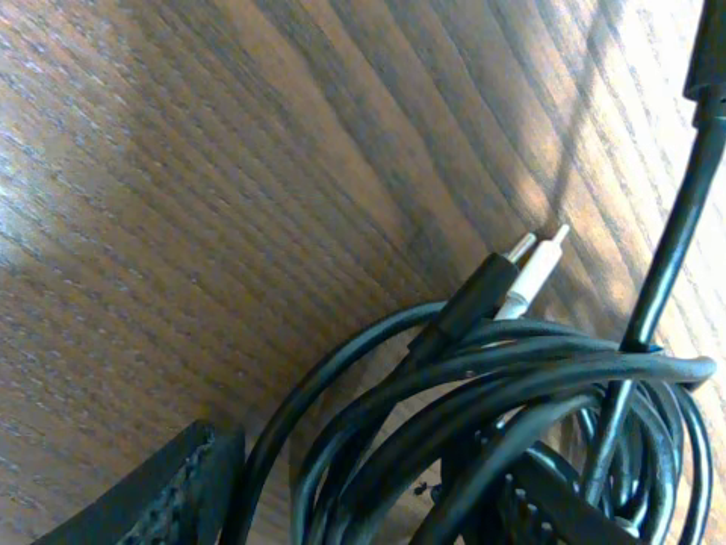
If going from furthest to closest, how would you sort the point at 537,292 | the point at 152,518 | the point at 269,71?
the point at 537,292, the point at 269,71, the point at 152,518

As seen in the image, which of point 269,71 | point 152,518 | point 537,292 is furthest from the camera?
point 537,292

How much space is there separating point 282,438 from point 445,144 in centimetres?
7.0

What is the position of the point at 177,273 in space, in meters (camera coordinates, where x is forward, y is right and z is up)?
(0.086, -0.033, 0.000)

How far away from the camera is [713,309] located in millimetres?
176

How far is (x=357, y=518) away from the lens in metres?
0.09

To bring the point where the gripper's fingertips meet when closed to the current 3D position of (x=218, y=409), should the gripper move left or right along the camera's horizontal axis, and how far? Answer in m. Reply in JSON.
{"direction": "left", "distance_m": 0.023}

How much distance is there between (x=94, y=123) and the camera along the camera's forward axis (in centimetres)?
7.5

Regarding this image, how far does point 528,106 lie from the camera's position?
0.12m

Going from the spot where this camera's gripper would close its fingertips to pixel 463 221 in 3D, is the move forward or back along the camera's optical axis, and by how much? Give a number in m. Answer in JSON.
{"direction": "forward", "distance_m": 0.020}

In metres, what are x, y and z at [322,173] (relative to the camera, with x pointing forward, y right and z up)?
(0.096, -0.008, 0.019)

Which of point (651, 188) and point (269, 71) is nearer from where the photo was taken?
point (269, 71)

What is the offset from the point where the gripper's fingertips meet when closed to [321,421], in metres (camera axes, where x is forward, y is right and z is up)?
(0.009, -0.003, 0.002)

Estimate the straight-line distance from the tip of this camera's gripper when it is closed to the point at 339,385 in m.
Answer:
0.01

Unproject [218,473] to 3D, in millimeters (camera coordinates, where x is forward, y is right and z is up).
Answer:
(89, -27, -37)

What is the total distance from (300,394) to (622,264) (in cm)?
10.4

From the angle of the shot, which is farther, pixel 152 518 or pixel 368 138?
pixel 368 138

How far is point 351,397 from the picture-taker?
109mm

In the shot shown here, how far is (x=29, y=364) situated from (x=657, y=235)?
0.16 metres

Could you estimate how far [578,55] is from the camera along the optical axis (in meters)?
0.12

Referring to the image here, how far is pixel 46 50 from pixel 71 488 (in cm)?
7.3

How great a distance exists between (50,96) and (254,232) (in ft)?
0.13

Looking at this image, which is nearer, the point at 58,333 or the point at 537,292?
the point at 58,333

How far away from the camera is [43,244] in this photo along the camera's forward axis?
0.07 meters

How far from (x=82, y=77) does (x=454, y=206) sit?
0.08m

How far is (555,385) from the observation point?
0.09 metres

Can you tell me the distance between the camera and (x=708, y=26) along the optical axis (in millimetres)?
95
